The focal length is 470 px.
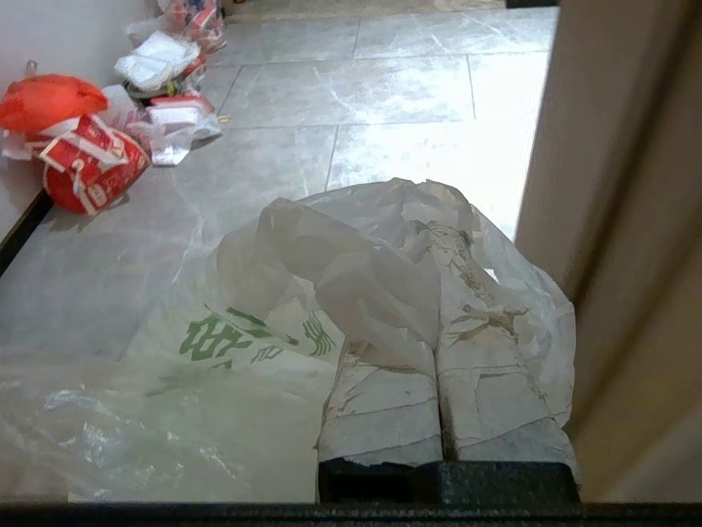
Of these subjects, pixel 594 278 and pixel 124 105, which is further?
pixel 124 105

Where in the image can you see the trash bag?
[259,344]

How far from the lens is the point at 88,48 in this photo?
4.963 ft

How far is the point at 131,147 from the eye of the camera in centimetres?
133.7

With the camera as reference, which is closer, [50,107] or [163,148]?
[50,107]

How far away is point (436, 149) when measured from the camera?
1.313m

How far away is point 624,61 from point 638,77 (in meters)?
0.020

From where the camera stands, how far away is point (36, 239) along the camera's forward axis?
1.271 m

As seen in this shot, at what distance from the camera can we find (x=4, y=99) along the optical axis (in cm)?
113.9

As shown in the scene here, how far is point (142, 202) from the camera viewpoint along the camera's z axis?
4.307 feet

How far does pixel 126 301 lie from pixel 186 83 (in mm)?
861

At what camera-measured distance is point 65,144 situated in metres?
1.158

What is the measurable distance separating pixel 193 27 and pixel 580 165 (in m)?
1.825

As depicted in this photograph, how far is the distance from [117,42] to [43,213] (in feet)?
2.311

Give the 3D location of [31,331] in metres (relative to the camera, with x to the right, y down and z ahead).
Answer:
(-0.692, 0.149, 1.063)

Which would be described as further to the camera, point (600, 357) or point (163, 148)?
point (163, 148)

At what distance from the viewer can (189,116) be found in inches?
56.30

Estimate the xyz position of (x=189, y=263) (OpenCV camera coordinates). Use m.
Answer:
(-0.382, 0.001, 1.146)
